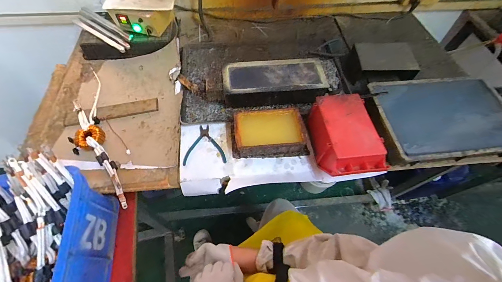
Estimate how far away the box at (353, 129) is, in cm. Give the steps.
Edge pixels: (347, 94), (347, 175)
Actual size ≈ 23.4 cm
Apparent size = 175 - 94 = 81 px
Focal length ≈ 220 px
Distance = focal length × actual size / apparent size = 220 × 23.4 / 81 = 63.6 cm
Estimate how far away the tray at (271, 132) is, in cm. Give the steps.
Edge pixels: (233, 135), (306, 131)
Actual size ≈ 22.3 cm
Apparent size = √((306 - 233)² + (135 - 131)²) = 73 px
Distance = focal length × actual size / apparent size = 220 × 22.3 / 73 = 67.2 cm
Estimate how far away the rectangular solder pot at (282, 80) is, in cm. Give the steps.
Edge pixels: (223, 86), (327, 78)
Actual size ≈ 36.1 cm
Apparent size = √((327 - 223)² + (86 - 78)²) = 104 px
Distance = focal length × actual size / apparent size = 220 × 36.1 / 104 = 76.4 cm
